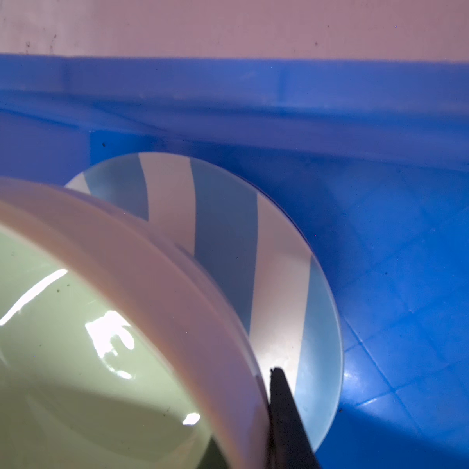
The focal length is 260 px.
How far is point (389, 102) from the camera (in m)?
0.062
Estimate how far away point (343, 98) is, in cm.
6.5
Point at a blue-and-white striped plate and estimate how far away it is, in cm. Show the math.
Pixel: (204, 207)
Opposite edges: (132, 154), (341, 376)
Span in the image = √((341 − 132)² + (376 − 154)²) = 305 px
Physical span ≈ 15.2 cm
Distance = focal length × physical span / span in the image = 260 × 15.2 / 305 = 13.0 cm
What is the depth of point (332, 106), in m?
0.066
